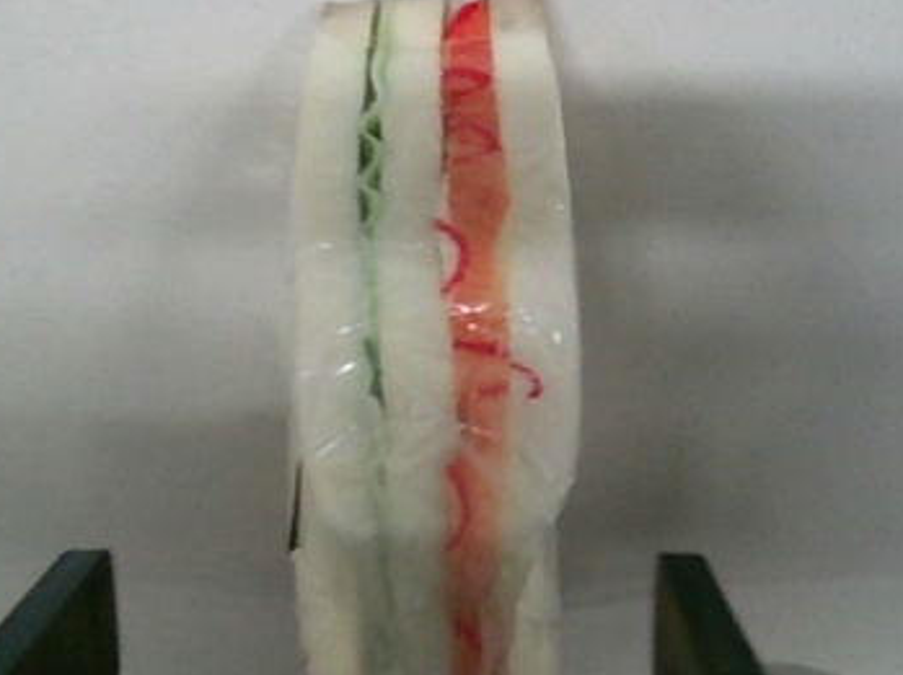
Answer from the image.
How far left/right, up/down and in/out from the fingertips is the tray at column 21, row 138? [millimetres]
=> left 85, up 68, forward 67
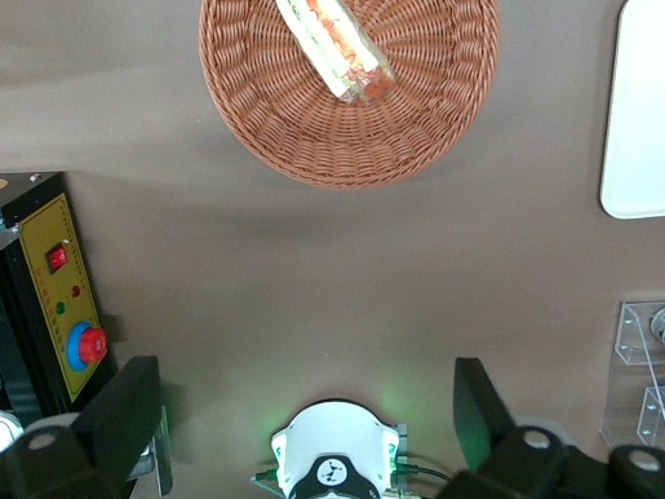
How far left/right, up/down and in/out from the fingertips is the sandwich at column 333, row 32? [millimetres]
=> right 1, up 154, forward 304
